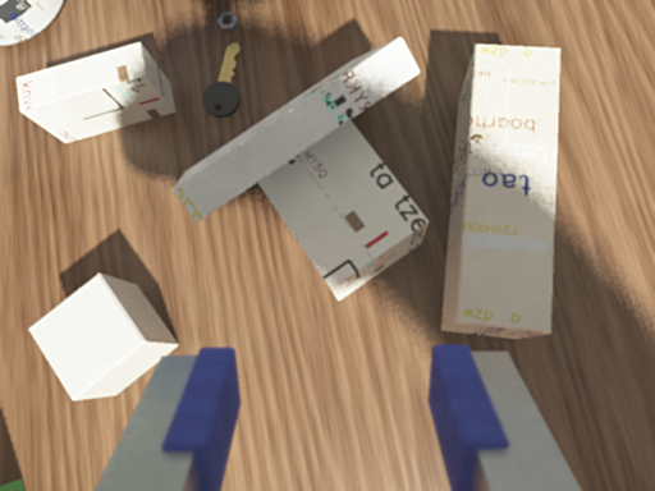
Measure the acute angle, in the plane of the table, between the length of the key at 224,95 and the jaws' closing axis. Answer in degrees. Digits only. 78
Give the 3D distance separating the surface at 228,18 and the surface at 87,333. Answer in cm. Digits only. 17.9
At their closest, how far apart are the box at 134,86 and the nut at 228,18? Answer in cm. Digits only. 4.0
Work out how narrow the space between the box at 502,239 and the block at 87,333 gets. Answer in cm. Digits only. 12.3
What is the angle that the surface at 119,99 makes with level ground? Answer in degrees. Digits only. 90
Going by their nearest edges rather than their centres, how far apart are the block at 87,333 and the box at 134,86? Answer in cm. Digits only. 8.6
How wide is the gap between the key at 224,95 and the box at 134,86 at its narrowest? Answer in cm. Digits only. 1.5
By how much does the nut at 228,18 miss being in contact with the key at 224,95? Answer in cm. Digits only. 0.8
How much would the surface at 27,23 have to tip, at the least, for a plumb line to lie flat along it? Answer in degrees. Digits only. 0
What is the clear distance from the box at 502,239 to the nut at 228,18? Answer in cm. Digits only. 12.5
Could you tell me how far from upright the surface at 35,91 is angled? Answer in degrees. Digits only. 90
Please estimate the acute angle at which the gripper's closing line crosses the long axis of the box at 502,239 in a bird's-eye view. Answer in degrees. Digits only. 82
